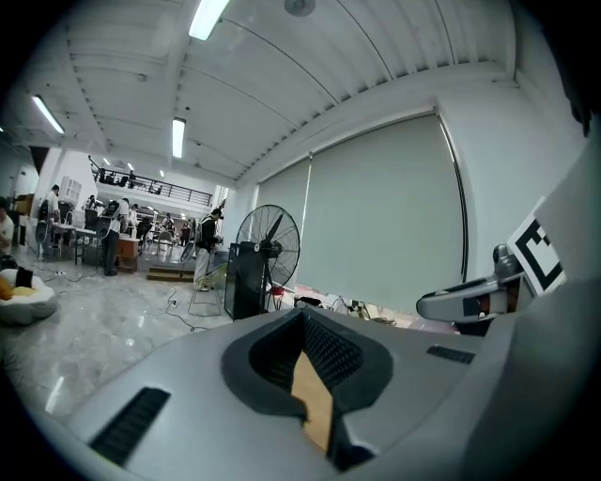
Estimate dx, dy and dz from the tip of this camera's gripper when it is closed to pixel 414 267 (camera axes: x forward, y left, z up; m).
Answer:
(0.878, -0.925, -0.163)

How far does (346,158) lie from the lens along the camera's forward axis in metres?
1.56

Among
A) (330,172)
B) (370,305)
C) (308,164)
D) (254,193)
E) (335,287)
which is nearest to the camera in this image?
(370,305)

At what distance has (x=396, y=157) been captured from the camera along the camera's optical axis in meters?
1.15

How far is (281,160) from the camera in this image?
7.698 ft

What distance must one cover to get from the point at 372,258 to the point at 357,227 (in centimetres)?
34.8

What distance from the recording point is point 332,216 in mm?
1611

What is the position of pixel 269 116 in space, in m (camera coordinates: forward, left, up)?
(1.630, 0.471, 1.787)

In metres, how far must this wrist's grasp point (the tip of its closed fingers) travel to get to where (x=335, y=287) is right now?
1.46

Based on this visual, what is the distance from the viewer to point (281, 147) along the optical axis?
85.90 inches

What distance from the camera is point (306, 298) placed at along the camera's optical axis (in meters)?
1.52

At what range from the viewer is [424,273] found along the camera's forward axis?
92.4cm

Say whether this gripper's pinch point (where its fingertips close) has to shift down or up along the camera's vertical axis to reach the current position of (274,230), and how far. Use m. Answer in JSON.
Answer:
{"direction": "up", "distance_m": 0.141}

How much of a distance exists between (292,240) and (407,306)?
1111 millimetres

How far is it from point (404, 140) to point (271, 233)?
162.4 cm

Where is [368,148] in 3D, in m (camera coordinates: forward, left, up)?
(1.368, -0.760, 1.055)

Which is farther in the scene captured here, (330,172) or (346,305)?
(330,172)

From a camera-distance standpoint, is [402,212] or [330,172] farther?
[330,172]

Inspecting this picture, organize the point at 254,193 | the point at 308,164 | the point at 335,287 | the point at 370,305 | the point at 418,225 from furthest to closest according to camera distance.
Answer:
the point at 254,193 > the point at 308,164 > the point at 335,287 > the point at 370,305 > the point at 418,225

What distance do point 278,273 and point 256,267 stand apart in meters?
0.22

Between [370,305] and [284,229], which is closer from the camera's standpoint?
[284,229]

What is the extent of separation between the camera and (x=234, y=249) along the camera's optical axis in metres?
1.79

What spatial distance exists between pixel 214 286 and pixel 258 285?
6.873 feet

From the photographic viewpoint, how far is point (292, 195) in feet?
7.14

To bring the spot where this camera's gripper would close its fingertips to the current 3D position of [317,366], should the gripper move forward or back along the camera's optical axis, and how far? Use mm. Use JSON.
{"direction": "back", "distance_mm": 30}

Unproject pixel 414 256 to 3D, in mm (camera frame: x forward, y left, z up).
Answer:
(998, -937, -131)

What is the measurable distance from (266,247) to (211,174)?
3.34 metres
